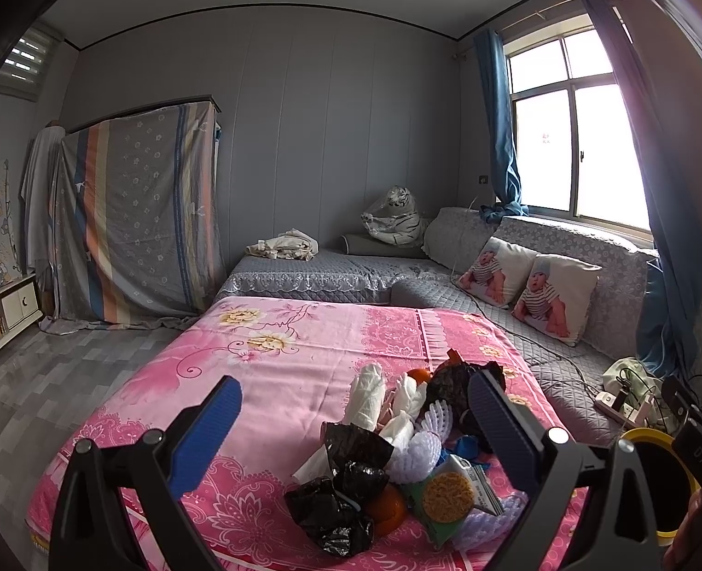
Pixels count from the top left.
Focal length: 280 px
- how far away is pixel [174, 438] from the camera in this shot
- Maybe 0.063 m.
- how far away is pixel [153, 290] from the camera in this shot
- Maybe 1.746 m.
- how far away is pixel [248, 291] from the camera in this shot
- Maybe 1.491 m.
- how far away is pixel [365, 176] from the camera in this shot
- Maybe 2.430 m.
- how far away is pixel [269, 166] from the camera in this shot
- Maybe 2.219 m.
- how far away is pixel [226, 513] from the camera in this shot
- Maybe 0.187 m.
